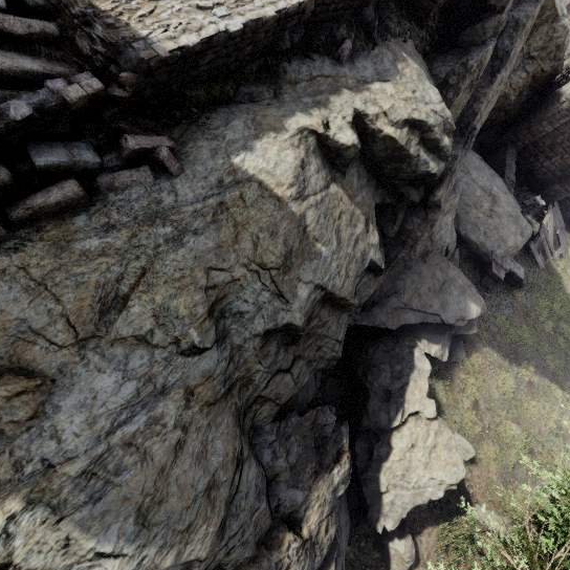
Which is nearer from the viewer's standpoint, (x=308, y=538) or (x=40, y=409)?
(x=40, y=409)

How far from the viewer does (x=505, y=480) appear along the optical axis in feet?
42.6

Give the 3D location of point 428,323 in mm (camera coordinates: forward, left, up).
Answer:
(12241, -5216, -1371)

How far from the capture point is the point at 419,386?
1016 centimetres

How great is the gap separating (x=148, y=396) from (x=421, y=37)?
994cm

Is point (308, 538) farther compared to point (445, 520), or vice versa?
point (445, 520)

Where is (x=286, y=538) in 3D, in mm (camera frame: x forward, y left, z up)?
(5427, -25, -3992)

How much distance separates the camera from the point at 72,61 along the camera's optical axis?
3.78m

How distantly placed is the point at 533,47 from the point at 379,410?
19208 mm

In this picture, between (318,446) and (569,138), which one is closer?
(318,446)

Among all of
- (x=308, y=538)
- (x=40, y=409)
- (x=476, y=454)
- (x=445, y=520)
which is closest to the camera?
(x=40, y=409)

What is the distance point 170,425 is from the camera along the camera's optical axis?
3.74 meters

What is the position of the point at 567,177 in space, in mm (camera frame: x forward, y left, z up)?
(21512, -18383, 7028)

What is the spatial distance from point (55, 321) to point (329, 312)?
4.14 m

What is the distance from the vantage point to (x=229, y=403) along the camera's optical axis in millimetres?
4475

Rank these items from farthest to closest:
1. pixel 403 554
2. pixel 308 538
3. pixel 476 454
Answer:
1. pixel 476 454
2. pixel 403 554
3. pixel 308 538

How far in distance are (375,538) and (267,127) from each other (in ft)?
36.9

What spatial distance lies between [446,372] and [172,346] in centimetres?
1269

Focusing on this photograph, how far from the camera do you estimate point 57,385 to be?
3227 mm

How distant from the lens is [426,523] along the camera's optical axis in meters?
10.8

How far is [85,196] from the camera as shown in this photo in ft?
12.0

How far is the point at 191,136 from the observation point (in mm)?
4701

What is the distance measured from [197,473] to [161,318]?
6.01ft
